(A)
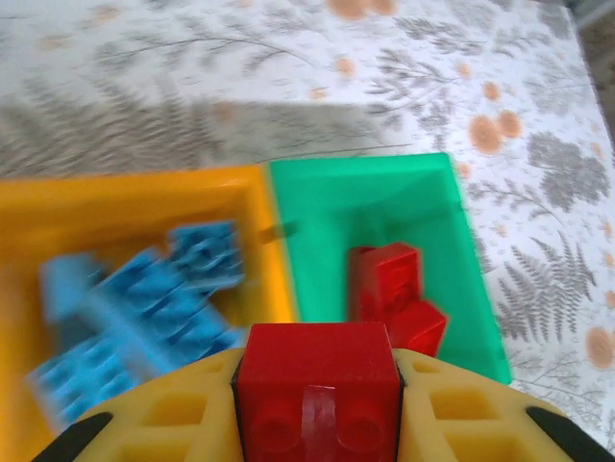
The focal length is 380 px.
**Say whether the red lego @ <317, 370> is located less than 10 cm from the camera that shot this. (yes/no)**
Yes

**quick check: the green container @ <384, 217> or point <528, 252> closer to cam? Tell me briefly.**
Looks like the green container @ <384, 217>.

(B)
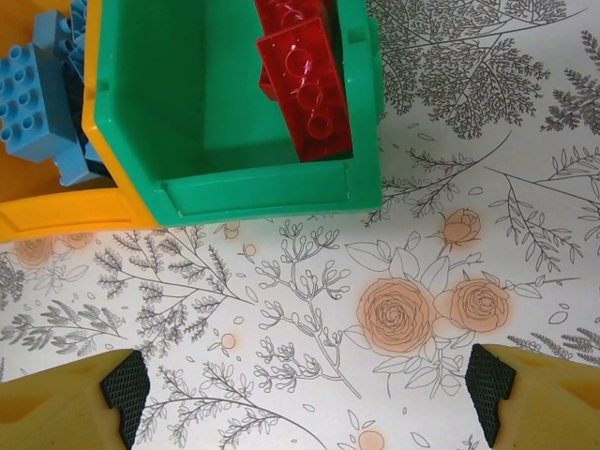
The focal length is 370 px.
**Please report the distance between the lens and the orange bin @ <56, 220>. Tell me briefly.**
Depth: 21.9 cm.

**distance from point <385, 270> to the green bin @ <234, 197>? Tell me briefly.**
About 8.8 cm apart.

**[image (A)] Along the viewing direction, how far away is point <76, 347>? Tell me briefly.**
Estimated at 15.7 cm.

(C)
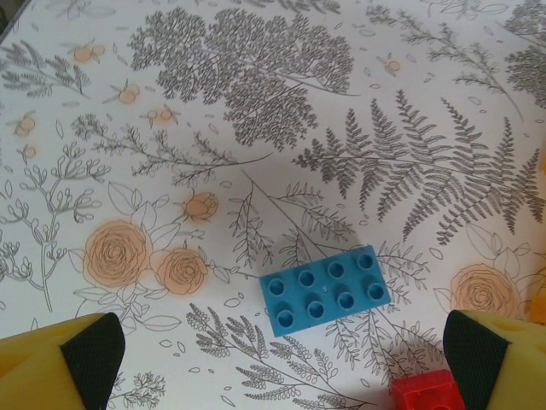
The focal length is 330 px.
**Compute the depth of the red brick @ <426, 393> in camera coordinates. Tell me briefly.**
Roughly 16.0 cm.

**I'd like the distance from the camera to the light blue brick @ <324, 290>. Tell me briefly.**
Close to 17.3 cm.

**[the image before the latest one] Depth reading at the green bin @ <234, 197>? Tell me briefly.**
Depth: 18.0 cm.

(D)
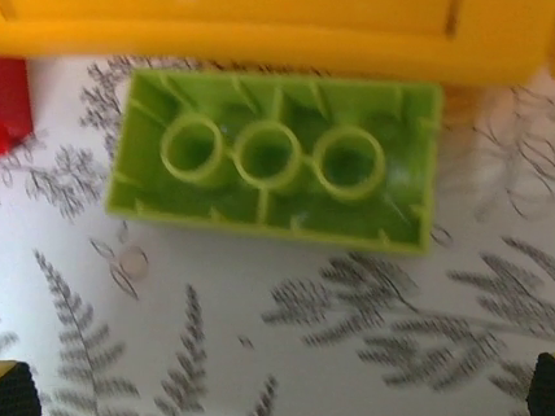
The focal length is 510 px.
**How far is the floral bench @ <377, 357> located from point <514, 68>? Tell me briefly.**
Just about 6.3 cm.

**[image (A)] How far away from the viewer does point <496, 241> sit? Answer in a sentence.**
I'd say 34.0 cm.

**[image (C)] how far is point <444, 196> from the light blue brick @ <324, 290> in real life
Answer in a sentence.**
They're about 10.0 cm apart.

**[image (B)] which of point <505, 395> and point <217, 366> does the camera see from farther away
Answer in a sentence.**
I think point <217, 366>.

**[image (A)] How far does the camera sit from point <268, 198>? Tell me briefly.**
Close to 17.9 cm.

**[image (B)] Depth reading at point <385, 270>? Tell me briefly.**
Approximately 19.5 cm.

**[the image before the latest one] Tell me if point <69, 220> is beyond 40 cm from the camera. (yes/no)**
No

